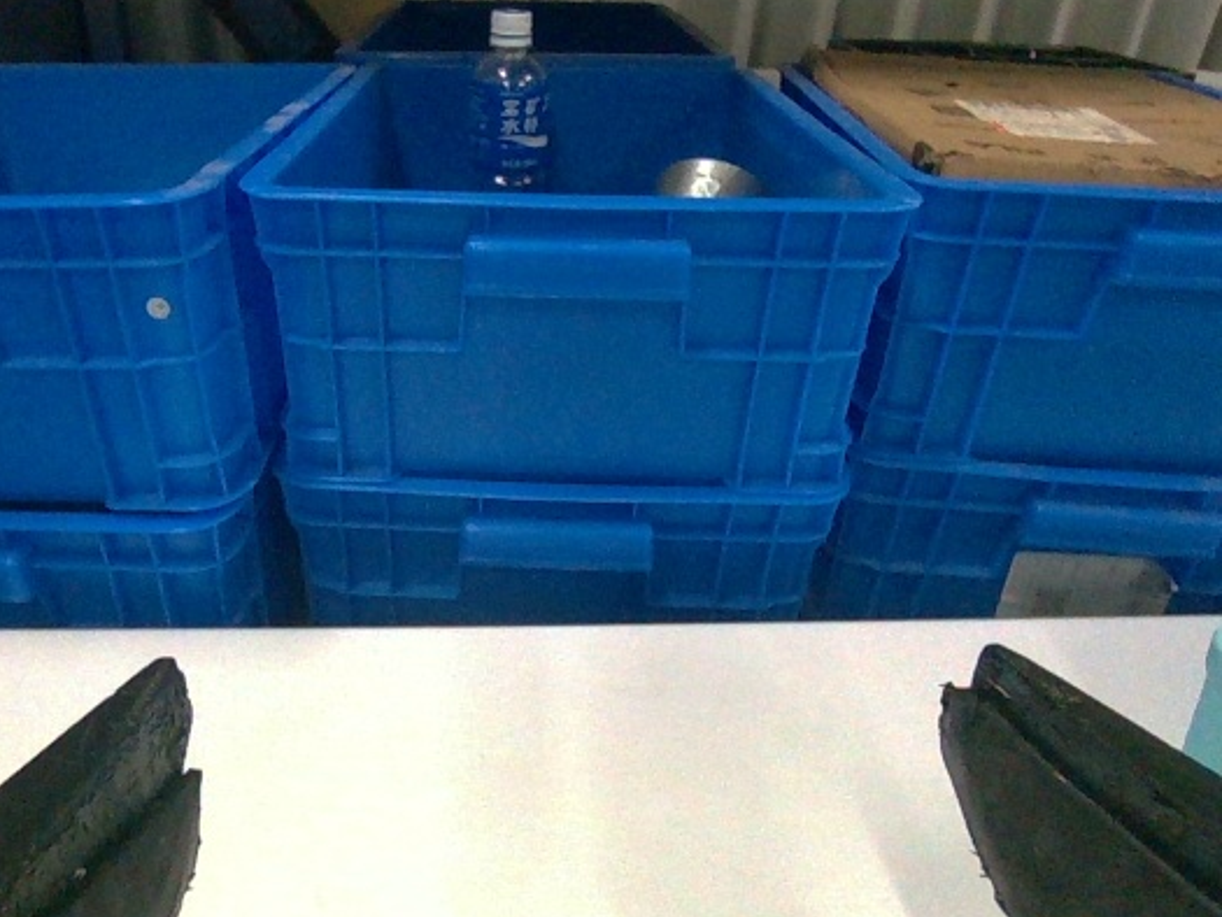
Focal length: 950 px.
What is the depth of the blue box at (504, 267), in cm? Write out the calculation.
Actual size ≈ 28.8 cm
Edge pixels: (269, 261), (883, 277)
Apparent size = √((883 - 269)² + (277 - 261)²) = 614 px
Distance from the camera = focal length × actual size / apparent size = 950 × 28.8 / 614 = 44.6 cm
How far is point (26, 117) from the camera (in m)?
0.741
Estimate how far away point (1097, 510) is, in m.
0.523
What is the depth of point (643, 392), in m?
0.472
